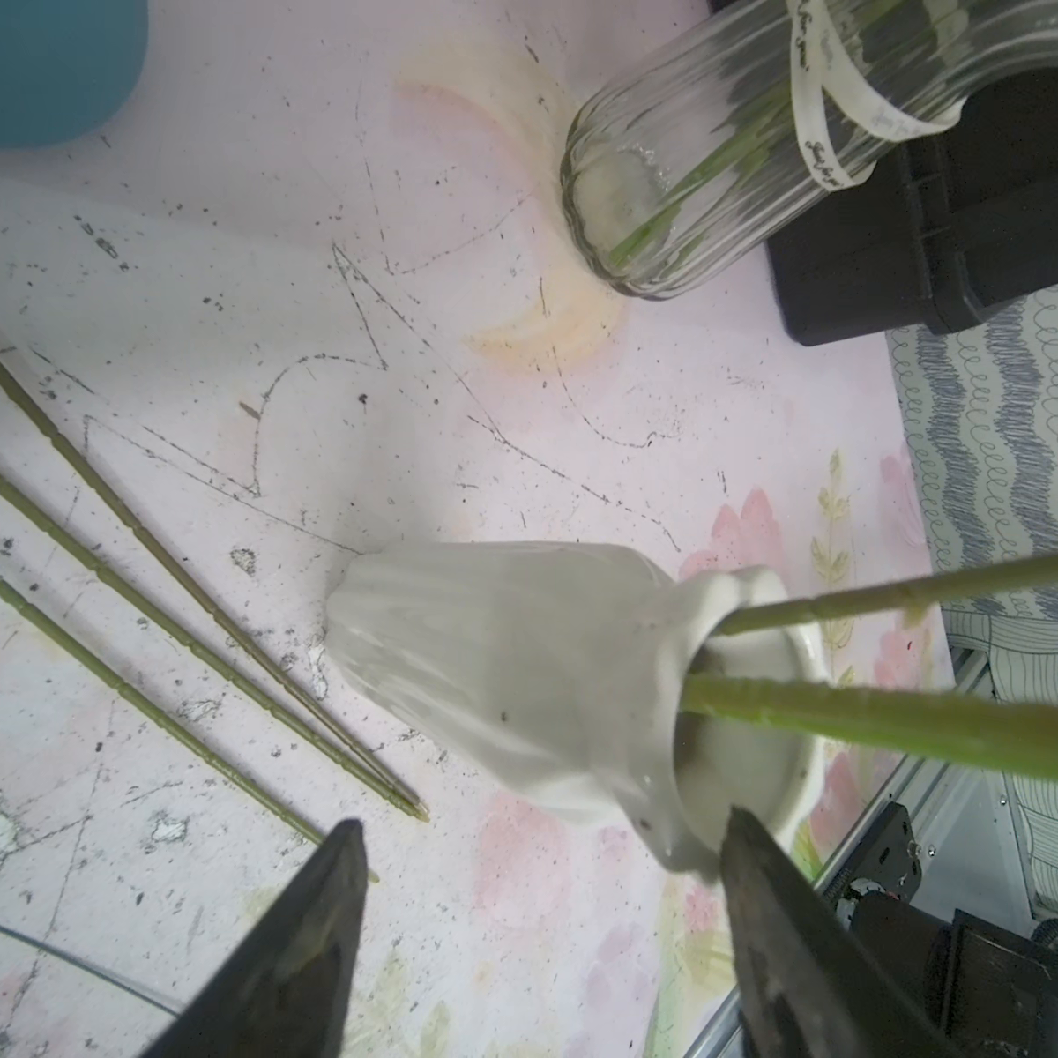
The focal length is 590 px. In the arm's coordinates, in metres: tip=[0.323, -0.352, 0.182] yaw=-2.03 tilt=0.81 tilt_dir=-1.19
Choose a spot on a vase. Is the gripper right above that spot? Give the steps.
Vase: pixel (689, 178)
Where the gripper would land: (302, 693)
Gap right in the image ≈ 0.133 m
Gap up in the image ≈ 0.201 m
Image right, in the arm's axes = (cos(yaw), sin(yaw)) = (cos(-2.03), sin(-2.03)) = (-0.443, -0.896)
Image up, in the arm's axes = (-sin(yaw), cos(yaw)) = (0.896, -0.443)
Move = gap right · image right + gap up · image up = 0.133 · (-0.443, -0.896) + 0.201 · (0.896, -0.443) = (0.121, -0.208) m
Goal = tip + move = (0.323, -0.352) + (0.121, -0.208) = (0.444, -0.560) m
Distance to move = √(0.121² + (-0.208)²) = 0.241 m
Lined up (within 0.02 m)? 0.241 ≥ 0.02, so no
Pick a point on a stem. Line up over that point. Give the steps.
Stem: pixel (389, 787)
Where the gripper would land: (302, 693)
Gap right in the image ≈ 0.037 m
Gap up in the image ≈ -0.041 m
Image right, in the arm's axes = (cos(yaw), sin(yaw)) = (cos(-2.03), sin(-2.03)) = (-0.443, -0.896)
Image up, in the arm's axes = (-sin(yaw), cos(yaw)) = (0.896, -0.443)
Move = gap right · image right + gap up · image up = 0.037 · (-0.443, -0.896) + (-0.041) · (0.896, -0.443) = (-0.053, -0.015) m
Goal = tip + move = (0.323, -0.352) + (-0.053, -0.015) = (0.270, -0.367) m
Distance to move = √((-0.053)² + (-0.015)²) = 0.055 m
Lined up already (within 0.02 m)? 0.055 ≥ 0.02, so no
